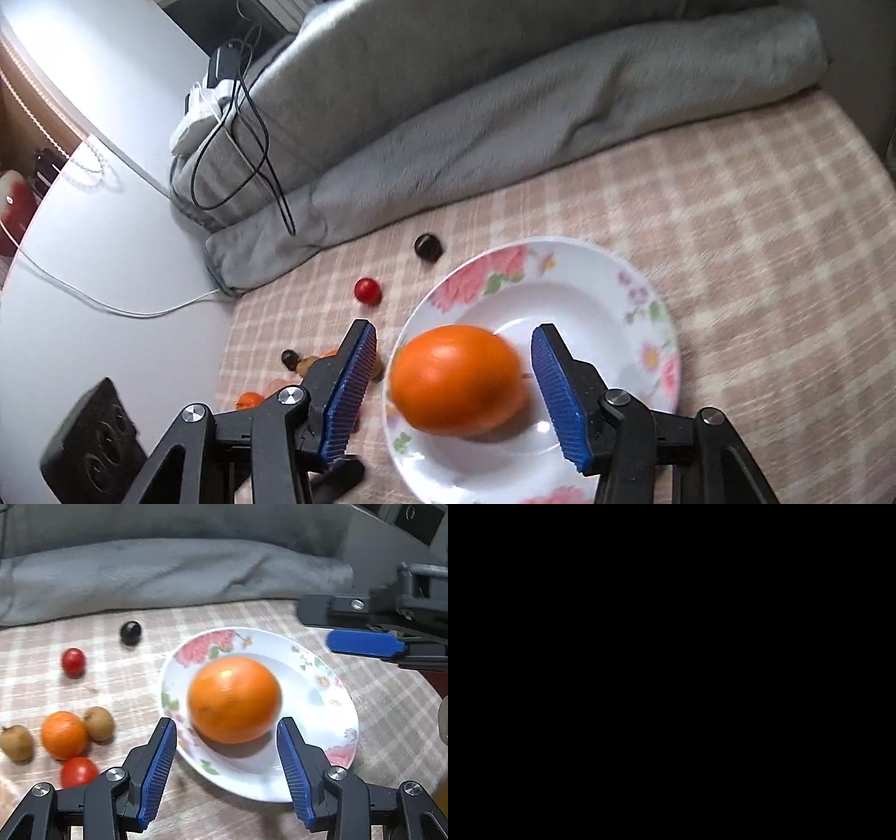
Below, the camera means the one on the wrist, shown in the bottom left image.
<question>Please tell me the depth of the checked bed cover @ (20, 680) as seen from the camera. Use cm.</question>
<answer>Roughly 19.0 cm.</answer>
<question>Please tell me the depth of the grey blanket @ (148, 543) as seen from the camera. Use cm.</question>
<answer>Roughly 29.4 cm.</answer>
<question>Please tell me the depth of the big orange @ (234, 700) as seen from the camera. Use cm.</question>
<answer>Roughly 16.3 cm.</answer>
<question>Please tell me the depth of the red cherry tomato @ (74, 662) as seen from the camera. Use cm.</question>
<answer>Roughly 20.6 cm.</answer>
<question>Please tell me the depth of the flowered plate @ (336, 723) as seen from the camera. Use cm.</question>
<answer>Roughly 22.0 cm.</answer>
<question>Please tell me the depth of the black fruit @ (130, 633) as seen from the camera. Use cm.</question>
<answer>Roughly 25.4 cm.</answer>
